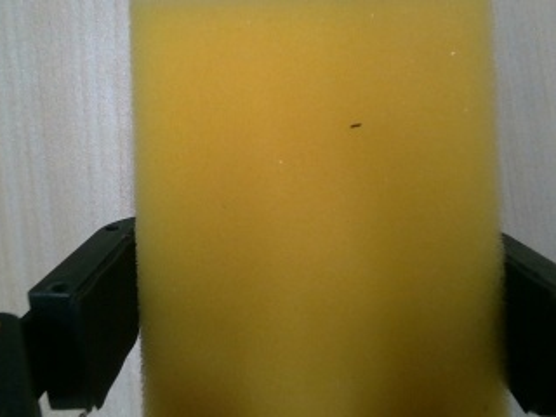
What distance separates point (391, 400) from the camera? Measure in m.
0.062 metres
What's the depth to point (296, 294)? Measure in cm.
6.1 centimetres
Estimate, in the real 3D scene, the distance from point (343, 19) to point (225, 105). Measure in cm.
2.4 centimetres
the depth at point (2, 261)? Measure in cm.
10.6 centimetres
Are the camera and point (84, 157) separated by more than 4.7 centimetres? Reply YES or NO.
YES
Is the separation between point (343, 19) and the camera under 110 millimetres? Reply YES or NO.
YES
